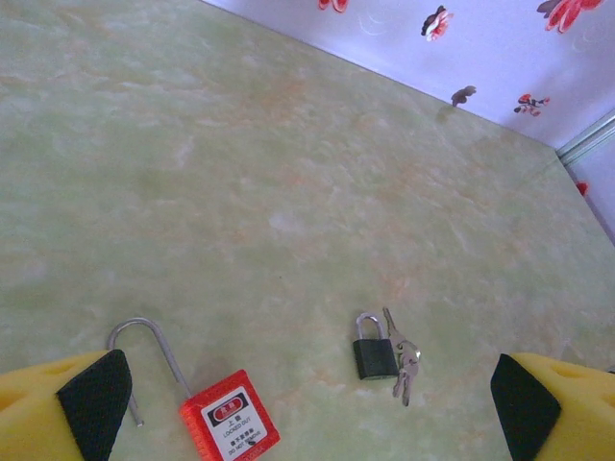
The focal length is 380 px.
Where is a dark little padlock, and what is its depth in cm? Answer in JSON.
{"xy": [374, 357], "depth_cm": 28.0}
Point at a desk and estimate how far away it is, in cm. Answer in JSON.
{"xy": [240, 144], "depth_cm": 35.3}
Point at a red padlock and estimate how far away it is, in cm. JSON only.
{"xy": [231, 421], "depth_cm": 20.5}
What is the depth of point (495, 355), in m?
0.358
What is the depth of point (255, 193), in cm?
32.9
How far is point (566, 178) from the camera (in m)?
0.705
